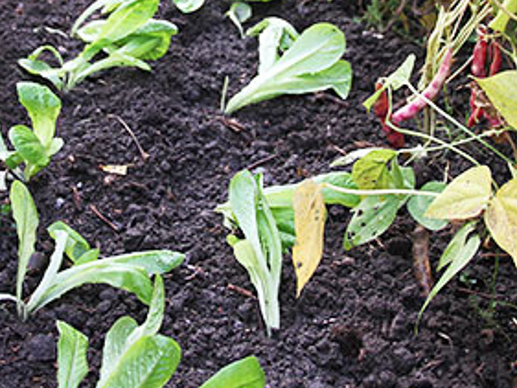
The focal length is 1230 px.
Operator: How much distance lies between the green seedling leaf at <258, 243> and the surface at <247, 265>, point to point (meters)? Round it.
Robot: 0.02 m.
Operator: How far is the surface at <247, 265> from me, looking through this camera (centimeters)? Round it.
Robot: 102 cm.
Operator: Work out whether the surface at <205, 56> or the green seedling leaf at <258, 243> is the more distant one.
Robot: The surface at <205, 56>.
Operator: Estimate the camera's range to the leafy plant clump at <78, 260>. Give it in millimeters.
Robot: 1036 mm.
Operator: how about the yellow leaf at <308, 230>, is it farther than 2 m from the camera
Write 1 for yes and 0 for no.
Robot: 0
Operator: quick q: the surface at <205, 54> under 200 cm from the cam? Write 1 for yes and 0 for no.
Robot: 1
